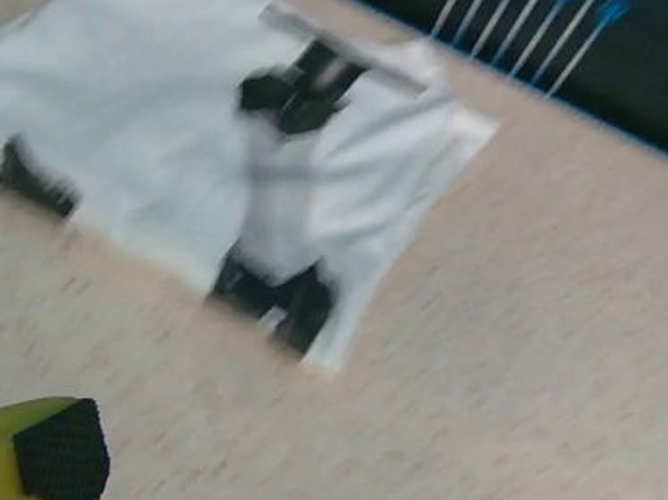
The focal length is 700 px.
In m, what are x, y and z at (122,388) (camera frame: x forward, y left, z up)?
(0.342, 0.096, -0.063)

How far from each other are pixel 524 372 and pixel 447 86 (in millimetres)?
225

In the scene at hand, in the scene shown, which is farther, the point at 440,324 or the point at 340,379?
the point at 440,324

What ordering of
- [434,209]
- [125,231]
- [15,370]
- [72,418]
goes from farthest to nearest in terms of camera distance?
[434,209] > [125,231] > [15,370] > [72,418]

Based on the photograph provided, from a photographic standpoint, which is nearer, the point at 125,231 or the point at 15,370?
the point at 15,370

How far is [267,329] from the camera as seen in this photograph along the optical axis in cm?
37.2

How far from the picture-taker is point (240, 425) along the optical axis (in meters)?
0.347

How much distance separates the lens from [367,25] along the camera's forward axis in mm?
523

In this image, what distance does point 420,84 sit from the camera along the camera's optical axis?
46.7 cm

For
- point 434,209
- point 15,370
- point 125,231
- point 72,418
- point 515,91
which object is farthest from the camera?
point 515,91

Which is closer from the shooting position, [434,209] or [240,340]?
[240,340]

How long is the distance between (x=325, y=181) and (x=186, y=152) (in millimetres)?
78

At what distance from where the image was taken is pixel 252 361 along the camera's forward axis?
36.4cm

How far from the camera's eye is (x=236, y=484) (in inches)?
13.11

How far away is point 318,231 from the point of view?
39.4 cm

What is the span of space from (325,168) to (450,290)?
0.104m

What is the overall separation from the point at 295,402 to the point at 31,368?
0.395ft

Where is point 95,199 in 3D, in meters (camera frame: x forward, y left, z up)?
(0.358, 0.116, 0.026)

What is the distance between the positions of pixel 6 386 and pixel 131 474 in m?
0.067

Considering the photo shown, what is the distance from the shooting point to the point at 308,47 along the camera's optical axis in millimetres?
453

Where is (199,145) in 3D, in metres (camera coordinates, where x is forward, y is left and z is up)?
(0.387, 0.072, 0.057)

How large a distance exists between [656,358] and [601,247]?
0.084 meters

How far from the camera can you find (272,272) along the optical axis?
0.373 meters
